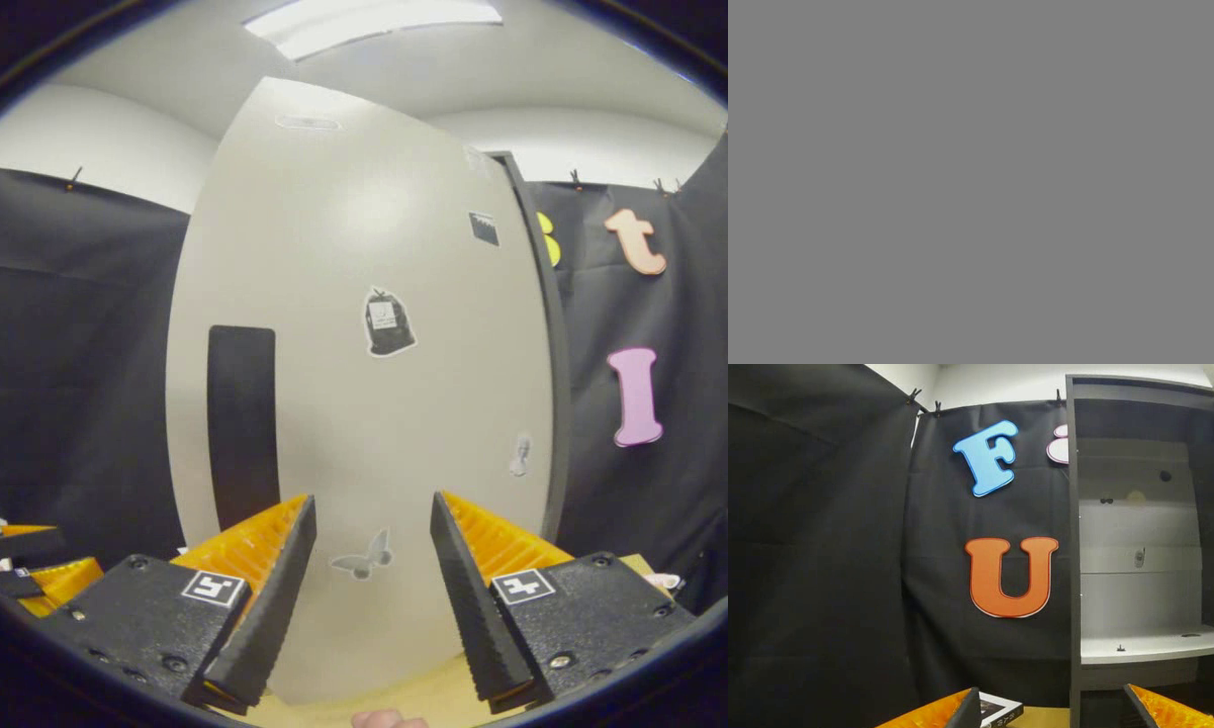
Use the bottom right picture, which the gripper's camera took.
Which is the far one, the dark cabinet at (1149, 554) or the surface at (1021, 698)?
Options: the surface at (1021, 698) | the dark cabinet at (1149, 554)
the surface at (1021, 698)
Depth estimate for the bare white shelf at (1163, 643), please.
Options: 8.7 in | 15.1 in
15.1 in
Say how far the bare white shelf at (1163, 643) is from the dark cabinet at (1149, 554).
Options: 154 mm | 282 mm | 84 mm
282 mm
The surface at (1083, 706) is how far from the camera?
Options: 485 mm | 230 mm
485 mm
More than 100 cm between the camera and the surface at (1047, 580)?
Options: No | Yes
No
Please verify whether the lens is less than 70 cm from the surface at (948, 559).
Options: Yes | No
No
